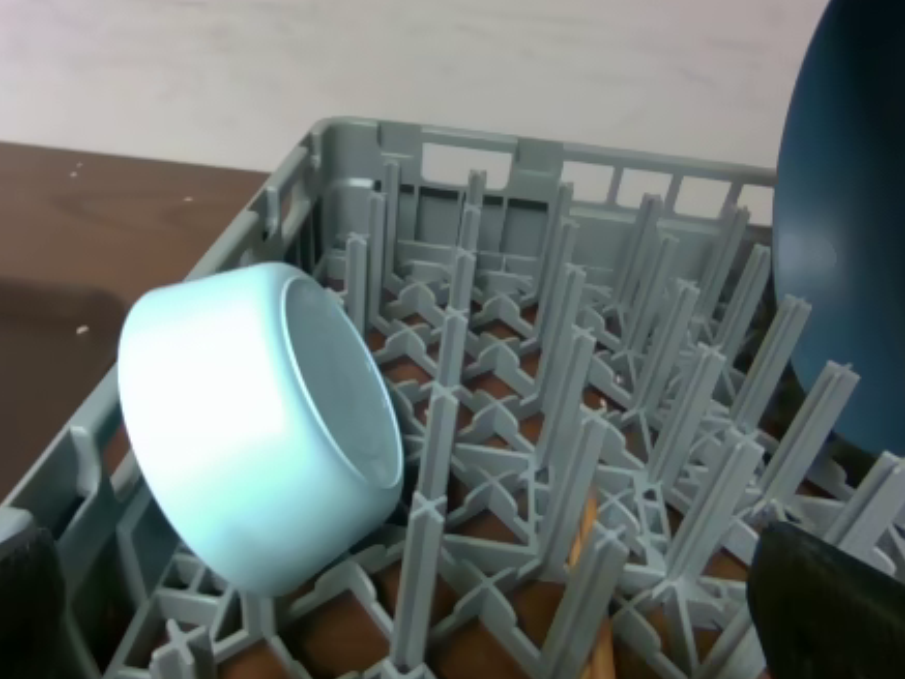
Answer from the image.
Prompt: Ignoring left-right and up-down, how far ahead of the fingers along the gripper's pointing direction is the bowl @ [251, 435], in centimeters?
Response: Looks like 9.0 cm.

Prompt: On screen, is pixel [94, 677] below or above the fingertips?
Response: Pixel [94, 677] appears below the fingertips in the photo.

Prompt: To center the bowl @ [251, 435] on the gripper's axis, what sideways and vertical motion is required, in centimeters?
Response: The gripper should go 4.5 cm to the left and 3.3 cm down.

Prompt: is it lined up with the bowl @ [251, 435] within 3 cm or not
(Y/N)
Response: N.

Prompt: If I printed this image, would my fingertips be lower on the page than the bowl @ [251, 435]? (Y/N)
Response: Y.

